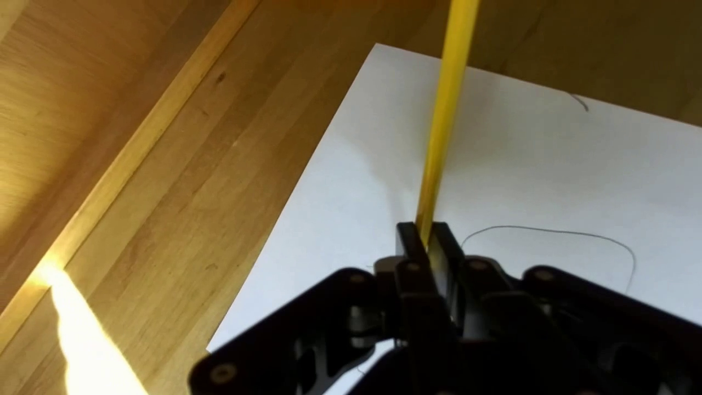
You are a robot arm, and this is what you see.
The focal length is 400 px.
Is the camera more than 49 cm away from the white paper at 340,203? No
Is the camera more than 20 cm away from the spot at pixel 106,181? Yes
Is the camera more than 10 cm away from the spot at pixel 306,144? Yes
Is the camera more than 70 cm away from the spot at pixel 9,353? No
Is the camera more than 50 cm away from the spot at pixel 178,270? No
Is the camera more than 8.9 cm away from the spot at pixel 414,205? Yes
